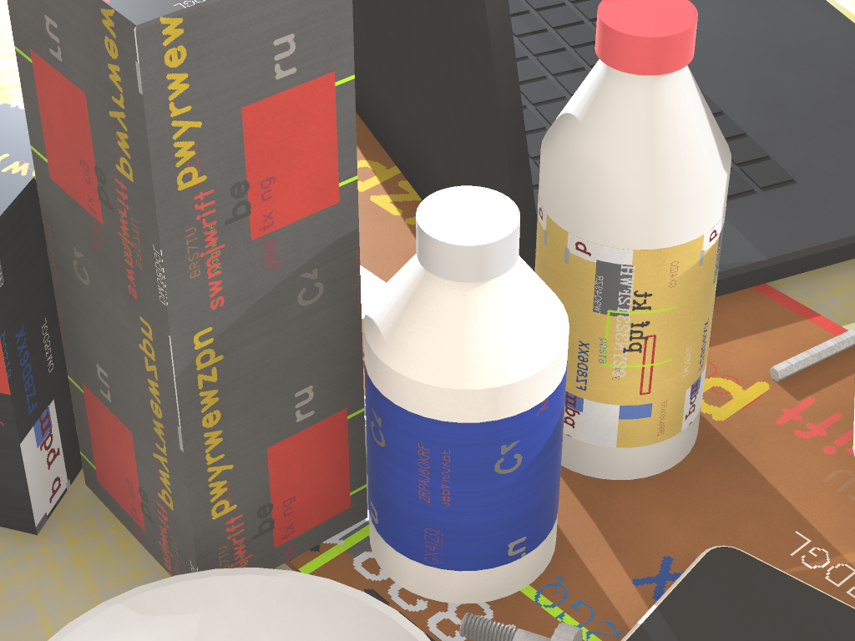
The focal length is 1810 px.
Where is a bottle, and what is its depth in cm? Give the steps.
Pixel: (465, 406)
Edge pixels: (365, 394), (564, 394)
Size in the image = 564 − 365 = 199 px
True size ≈ 6.0 cm
Depth = focal length × true size / size in the image = 1810 × 6.0 / 199 = 54.6 cm
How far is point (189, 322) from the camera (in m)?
0.506
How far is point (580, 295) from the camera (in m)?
0.577
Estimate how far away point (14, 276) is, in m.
0.548
